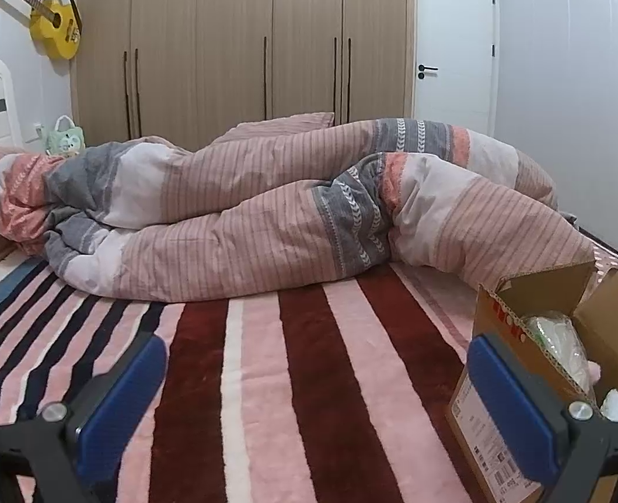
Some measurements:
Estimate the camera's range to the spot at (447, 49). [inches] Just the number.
94

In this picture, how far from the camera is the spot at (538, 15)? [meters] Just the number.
1.80

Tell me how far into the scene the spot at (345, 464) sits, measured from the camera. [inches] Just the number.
12

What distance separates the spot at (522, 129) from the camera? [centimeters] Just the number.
236

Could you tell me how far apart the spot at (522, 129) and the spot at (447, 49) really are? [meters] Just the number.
0.88

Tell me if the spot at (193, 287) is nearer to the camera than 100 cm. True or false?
True.

